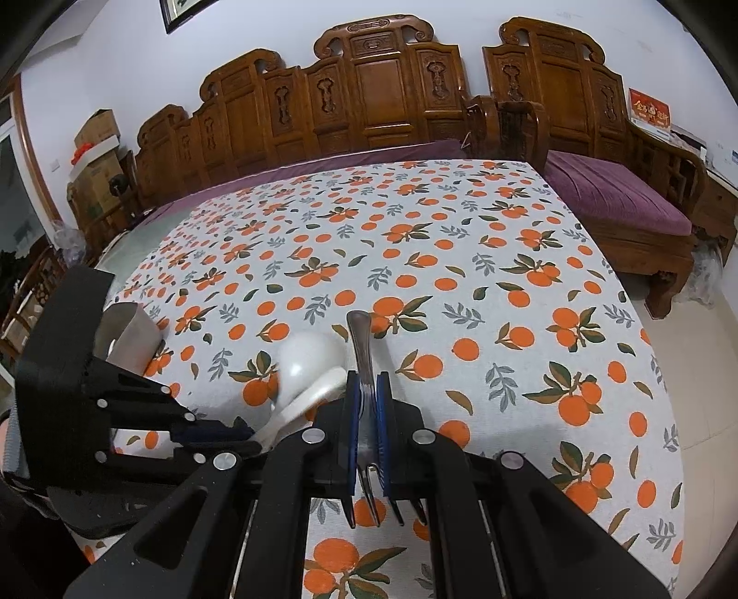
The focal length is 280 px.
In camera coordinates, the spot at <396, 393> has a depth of 20 cm.
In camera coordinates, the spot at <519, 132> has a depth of 61 cm.
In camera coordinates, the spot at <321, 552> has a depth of 12 cm.
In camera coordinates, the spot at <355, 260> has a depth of 32 cm.
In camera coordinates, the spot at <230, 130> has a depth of 114 cm.
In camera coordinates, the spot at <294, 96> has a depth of 100 cm.
